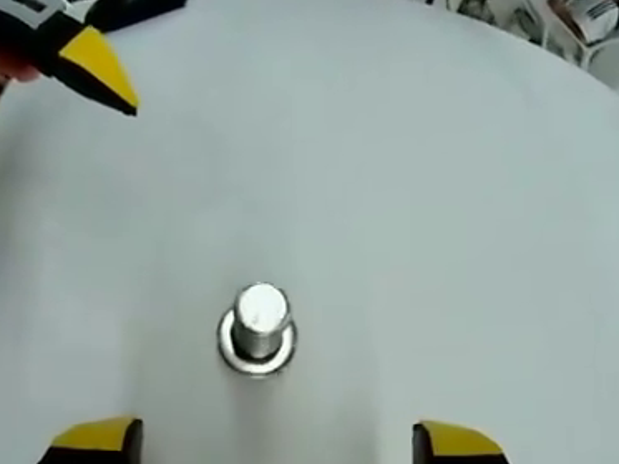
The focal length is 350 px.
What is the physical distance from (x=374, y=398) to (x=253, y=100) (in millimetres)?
208

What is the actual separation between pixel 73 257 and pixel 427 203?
21.9cm

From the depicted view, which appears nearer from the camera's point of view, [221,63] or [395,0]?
[221,63]

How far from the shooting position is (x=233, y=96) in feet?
0.784

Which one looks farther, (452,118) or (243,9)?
(243,9)

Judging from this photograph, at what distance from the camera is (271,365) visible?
5.97 inches

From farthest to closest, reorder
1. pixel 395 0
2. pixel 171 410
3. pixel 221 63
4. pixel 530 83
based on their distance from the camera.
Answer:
pixel 395 0 > pixel 530 83 > pixel 221 63 > pixel 171 410

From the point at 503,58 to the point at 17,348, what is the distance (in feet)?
1.811

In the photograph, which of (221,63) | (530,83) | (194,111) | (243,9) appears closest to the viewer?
(194,111)

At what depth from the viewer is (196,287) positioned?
17.2 cm

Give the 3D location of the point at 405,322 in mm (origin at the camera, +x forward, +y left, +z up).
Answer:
(183, -53, -48)

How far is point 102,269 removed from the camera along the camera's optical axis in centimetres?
16.6

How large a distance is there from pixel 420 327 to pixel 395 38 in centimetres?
28.9

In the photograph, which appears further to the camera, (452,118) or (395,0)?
(395,0)

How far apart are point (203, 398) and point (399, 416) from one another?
0.099 m

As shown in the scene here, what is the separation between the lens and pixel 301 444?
145 mm

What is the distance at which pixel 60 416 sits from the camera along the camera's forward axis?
0.126 meters

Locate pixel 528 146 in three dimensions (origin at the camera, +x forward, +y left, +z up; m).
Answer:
(0.283, -0.210, 0.086)

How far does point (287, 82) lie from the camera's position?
0.839 ft

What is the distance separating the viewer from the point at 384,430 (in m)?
0.154

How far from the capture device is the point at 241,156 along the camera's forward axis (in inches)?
8.44

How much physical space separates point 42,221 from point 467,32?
19.58 inches

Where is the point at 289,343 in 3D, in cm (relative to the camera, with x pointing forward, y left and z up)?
(15.9, 0.9, -5.2)
